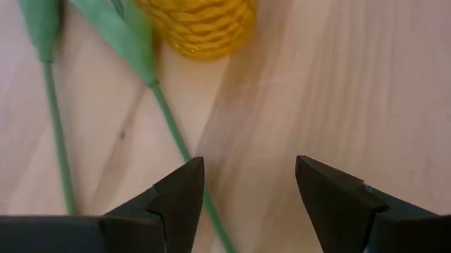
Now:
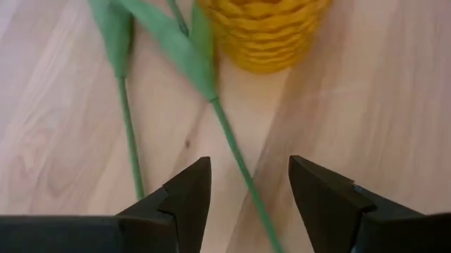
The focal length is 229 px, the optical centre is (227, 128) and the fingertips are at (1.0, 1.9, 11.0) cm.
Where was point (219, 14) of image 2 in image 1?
out of view
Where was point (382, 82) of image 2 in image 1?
[318, 73]
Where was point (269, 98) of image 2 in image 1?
[209, 86]
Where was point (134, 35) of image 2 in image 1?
[65, 17]
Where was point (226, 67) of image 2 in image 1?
[165, 52]
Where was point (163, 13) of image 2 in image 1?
out of view
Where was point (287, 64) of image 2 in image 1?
[227, 51]
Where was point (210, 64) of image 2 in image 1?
[148, 47]
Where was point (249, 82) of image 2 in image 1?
[189, 68]
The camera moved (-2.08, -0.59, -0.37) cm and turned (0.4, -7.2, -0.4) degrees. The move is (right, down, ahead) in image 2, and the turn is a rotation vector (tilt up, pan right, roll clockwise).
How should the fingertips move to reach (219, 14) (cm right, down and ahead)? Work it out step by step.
In image 1: out of view, so can't triangulate
Depth by eye ~ 9.5 cm
Right of the camera = (x - centre x) * depth / focal length = (219 - 227) * 9.5 / 229 = -0.3 cm
Down from the camera = (y - centre y) * depth / focal length = (14 - 128) * 9.5 / 229 = -4.7 cm
From the fingertips = (right, down, depth) - fingertips = (-0.3, -4.7, 9.5) - (1.0, 1.9, 11.0) = (-1.3, -6.6, -1.5) cm
Between the fingers? no
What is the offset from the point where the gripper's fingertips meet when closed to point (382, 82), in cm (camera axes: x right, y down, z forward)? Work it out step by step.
In image 1: (318, 73)
Lens distortion: small
Corrected for the turn = (318, 73) rotated by (-0.4, 7.2, 0.4) degrees = (353, 72)
Shift in x = 353 - 382 = -29 px
Pixels from centre = 353 - 227 = 126 px
Depth = (focal length * move right - pixels from centre * move ahead) / shift = (229 * (-2.08) - 126 * (-0.37)) / (-29) = (-476.32 - (-46.62)) / (-29) = -429.7 / (-29) = 14.8 cm
Right of the camera = (x - centre x) * depth / focal length = (382 - 227) * 14.8 / 229 = 10.0 cm
Down from the camera = (y - centre y) * depth / focal length = (82 - 128) * 14.8 / 229 = -3.0 cm
From the fingertips = (right, down, depth) - fingertips = (10.0, -3.0, 14.8) - (1.0, 1.9, 11.0) = (9.0, -4.9, 3.8) cm
Between the fingers? no
